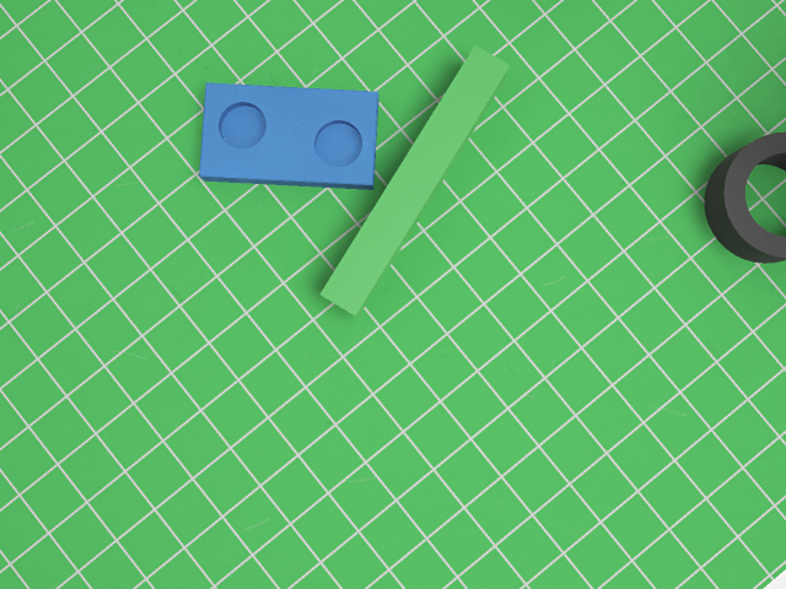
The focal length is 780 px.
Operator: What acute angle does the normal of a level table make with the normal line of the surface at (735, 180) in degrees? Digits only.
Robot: 0
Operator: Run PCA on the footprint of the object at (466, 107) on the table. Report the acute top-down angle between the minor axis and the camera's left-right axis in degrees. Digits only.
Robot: 35
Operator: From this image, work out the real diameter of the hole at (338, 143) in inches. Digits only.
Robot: 0.7
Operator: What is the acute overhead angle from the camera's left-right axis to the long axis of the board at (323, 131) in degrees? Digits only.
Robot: 3
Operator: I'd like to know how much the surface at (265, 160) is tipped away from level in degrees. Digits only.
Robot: 0
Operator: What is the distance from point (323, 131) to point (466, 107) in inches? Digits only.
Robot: 2.3
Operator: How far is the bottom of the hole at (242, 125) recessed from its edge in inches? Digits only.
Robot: 0.2
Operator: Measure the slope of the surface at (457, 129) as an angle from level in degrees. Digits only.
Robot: 0
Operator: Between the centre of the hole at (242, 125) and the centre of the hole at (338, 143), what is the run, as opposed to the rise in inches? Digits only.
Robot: 1.5
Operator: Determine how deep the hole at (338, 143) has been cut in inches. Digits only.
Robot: 0.2
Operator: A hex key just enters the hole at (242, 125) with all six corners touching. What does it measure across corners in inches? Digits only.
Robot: 0.7
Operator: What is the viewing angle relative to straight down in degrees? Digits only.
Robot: 4
